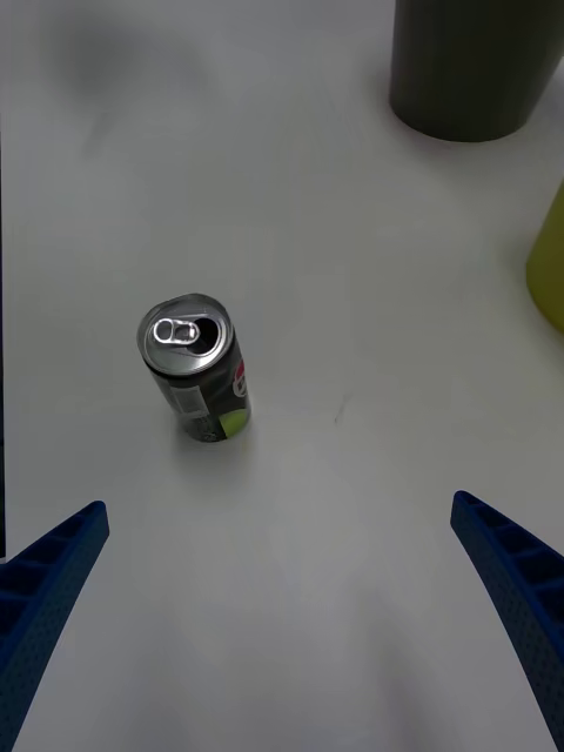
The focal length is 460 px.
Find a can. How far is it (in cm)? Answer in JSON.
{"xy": [199, 374], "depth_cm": 24.2}
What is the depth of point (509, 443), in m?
0.318
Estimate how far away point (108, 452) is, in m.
0.317
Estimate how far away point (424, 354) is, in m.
0.355
